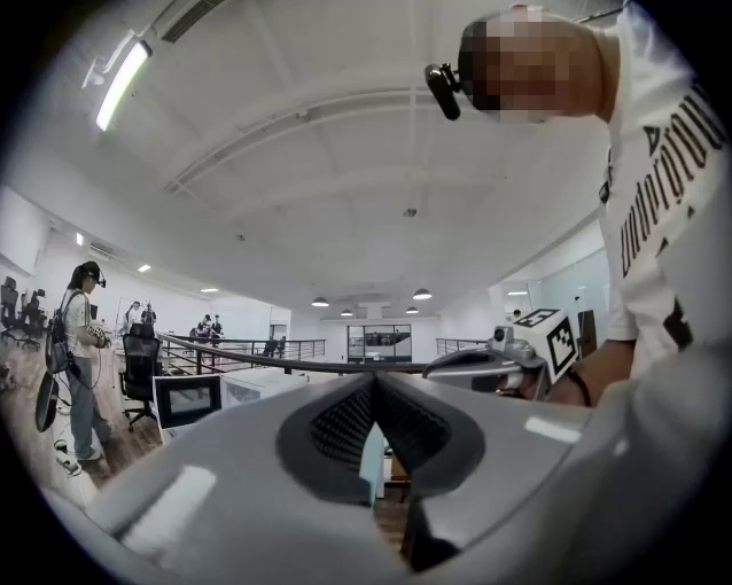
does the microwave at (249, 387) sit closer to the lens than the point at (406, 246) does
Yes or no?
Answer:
Yes
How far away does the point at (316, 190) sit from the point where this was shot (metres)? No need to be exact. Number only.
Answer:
2.6
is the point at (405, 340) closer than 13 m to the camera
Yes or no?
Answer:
Yes
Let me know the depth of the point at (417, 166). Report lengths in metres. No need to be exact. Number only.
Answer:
2.2
